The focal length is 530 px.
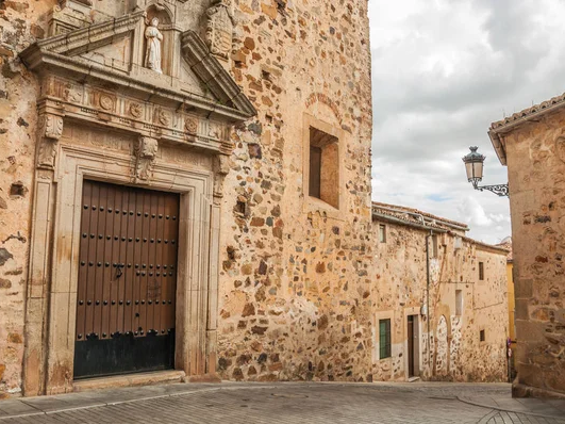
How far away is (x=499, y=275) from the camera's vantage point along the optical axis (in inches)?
748

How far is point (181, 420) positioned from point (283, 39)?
18.0 feet

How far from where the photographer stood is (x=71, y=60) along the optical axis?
16.1 feet

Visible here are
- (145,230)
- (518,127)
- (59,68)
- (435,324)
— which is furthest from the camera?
(435,324)

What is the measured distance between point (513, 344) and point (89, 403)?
19454mm

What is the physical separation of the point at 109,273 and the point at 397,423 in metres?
3.20

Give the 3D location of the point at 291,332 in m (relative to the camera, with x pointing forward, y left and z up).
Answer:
(7.39, -0.12, -1.67)

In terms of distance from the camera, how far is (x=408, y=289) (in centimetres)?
1264

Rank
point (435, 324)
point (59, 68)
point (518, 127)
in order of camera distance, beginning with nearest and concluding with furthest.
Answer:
point (59, 68) → point (518, 127) → point (435, 324)

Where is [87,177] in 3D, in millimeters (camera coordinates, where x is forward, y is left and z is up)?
(5361, 1955, 347)

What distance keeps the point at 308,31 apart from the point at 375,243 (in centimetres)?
381

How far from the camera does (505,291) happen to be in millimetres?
19367

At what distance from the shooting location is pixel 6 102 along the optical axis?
478cm

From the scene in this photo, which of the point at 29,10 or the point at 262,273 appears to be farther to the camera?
the point at 262,273

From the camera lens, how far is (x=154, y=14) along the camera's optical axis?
5.99 m

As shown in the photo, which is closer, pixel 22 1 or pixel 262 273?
pixel 22 1

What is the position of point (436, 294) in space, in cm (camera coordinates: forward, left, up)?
(1405, -406, -217)

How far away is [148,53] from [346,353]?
545 centimetres

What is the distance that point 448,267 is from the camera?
48.2 feet

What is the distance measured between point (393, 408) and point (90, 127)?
4053 mm

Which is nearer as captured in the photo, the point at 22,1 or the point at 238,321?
the point at 22,1

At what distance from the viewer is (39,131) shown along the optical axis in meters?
4.94

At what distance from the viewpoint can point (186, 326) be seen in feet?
19.7
